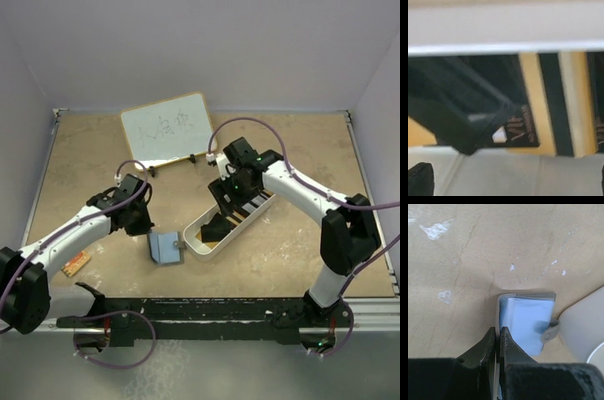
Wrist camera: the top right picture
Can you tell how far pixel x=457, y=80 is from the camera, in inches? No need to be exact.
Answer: I'd estimate 8 in.
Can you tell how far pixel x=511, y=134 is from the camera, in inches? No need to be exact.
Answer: I'd estimate 9 in.
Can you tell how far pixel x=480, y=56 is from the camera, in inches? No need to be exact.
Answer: I'd estimate 8 in.
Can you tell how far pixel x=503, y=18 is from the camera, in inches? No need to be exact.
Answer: I'd estimate 7 in.
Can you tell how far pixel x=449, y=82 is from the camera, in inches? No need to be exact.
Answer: I'd estimate 8 in.
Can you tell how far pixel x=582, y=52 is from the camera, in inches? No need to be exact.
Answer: I'd estimate 7 in.
